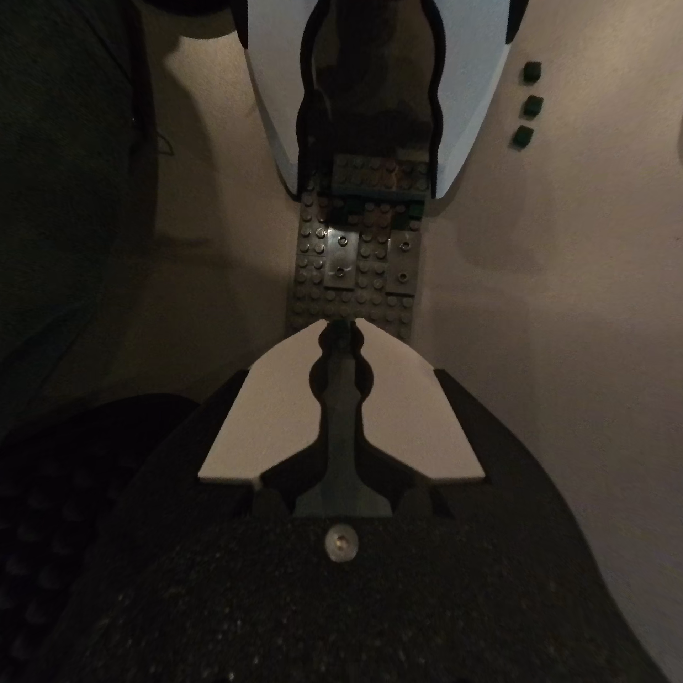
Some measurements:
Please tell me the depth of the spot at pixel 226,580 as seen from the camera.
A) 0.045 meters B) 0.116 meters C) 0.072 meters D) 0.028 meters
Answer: A
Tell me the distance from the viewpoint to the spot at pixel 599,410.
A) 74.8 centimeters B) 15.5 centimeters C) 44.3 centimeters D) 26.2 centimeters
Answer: B
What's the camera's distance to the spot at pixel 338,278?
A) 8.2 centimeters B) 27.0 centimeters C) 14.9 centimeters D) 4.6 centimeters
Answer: C
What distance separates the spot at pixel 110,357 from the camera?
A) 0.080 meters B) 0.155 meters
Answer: B
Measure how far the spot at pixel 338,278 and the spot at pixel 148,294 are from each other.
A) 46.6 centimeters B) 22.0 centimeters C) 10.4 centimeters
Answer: C
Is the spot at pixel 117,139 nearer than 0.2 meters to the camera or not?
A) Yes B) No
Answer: A
